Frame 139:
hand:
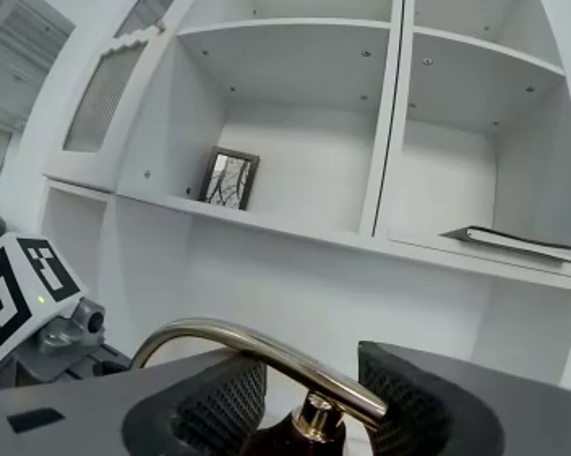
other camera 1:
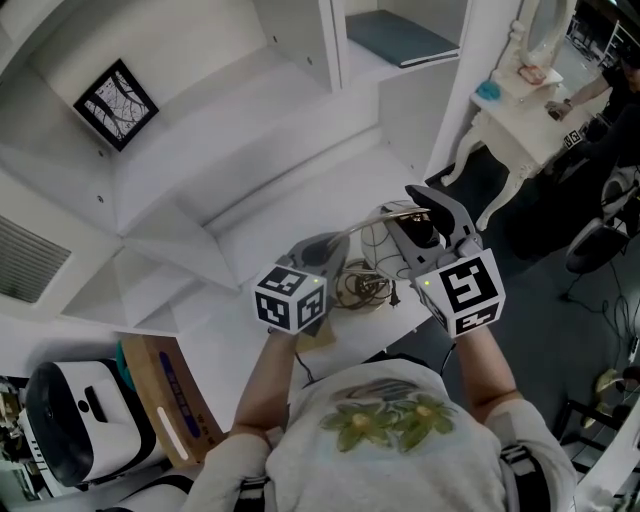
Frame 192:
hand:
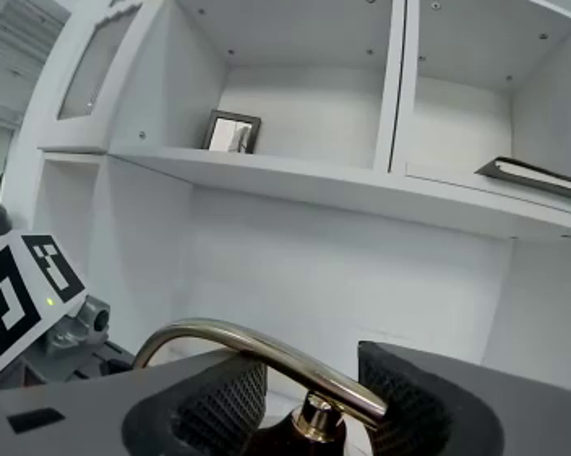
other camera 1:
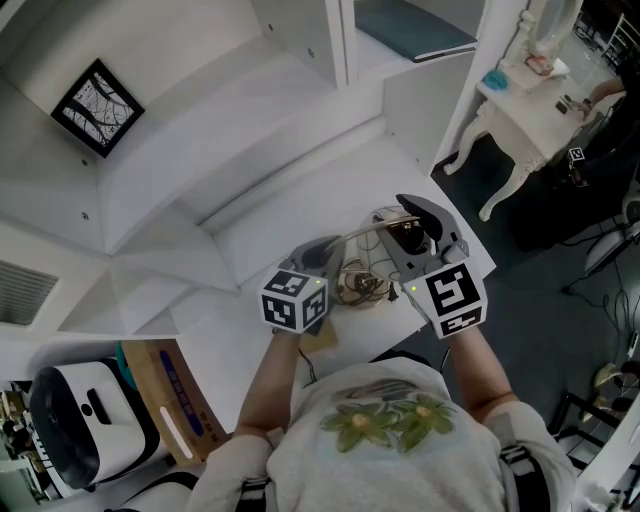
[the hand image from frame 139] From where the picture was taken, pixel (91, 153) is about 0.389 metres away.
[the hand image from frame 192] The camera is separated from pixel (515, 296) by 0.316 metres.
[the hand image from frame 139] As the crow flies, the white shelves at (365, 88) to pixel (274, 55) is 0.191 metres.
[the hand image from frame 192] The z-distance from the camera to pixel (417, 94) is 0.434 metres.
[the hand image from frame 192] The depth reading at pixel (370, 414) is 0.078 metres.
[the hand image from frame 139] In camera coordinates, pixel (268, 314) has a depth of 0.540 metres.
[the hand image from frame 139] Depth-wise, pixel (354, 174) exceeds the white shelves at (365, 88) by 0.080 metres.
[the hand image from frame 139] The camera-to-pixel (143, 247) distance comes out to 0.459 metres.
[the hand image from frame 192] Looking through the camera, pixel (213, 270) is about 0.562 metres away.
